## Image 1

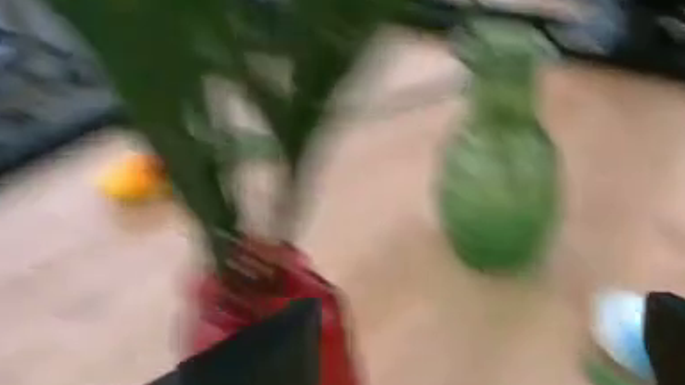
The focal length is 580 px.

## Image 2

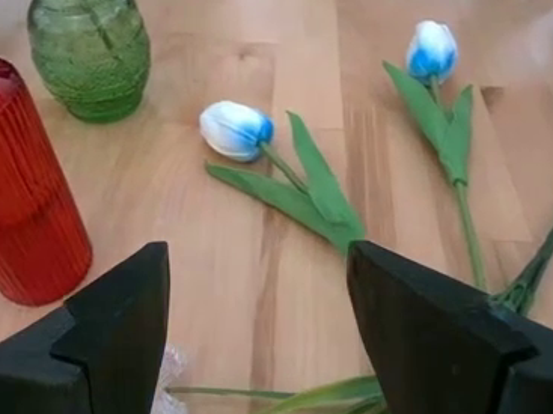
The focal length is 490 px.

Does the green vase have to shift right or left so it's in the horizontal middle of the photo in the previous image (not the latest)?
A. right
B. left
B. left
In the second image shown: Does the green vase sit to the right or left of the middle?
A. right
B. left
B. left
